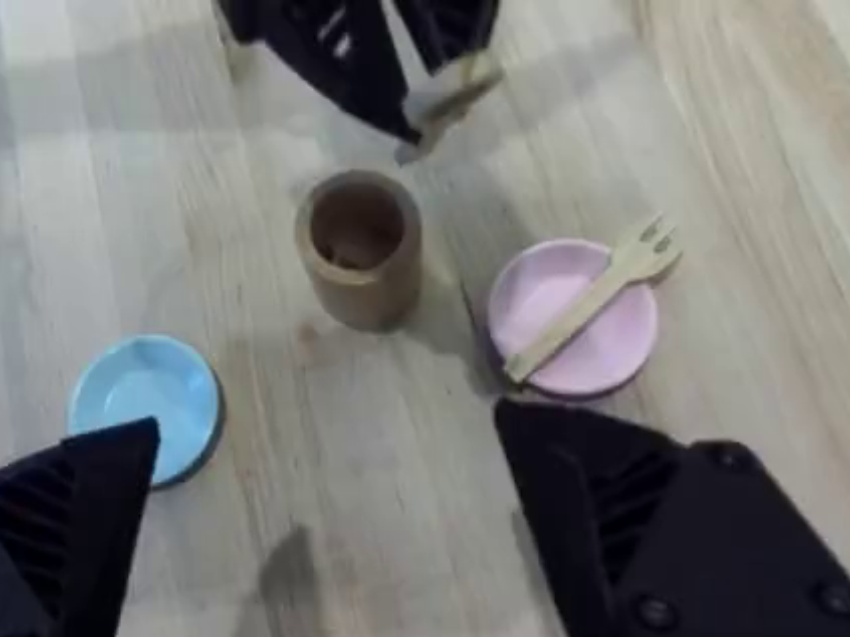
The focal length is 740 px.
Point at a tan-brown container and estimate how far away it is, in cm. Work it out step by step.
Pixel: (360, 218)
Edges: (358, 171), (358, 328)
Size in pixels = 328 - 171 = 157 px
Actual size ≈ 7.7 cm
Distance from the camera = focal length × actual size / size in pixels = 740 × 7.7 / 157 = 36.3 cm
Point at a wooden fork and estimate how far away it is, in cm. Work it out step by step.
Pixel: (646, 254)
Edges: (504, 364), (672, 236)
Size in pixels = √((672 - 504)² + (364 - 236)²) = 211 px
Actual size ≈ 10.3 cm
Distance from the camera = focal length × actual size / size in pixels = 740 × 10.3 / 211 = 36.1 cm
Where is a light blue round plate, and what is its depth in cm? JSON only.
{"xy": [149, 380], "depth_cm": 38.6}
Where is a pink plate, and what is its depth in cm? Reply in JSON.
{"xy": [551, 272], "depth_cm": 37.0}
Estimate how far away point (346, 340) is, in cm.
38.1
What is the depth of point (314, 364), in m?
0.380
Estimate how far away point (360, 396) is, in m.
0.372
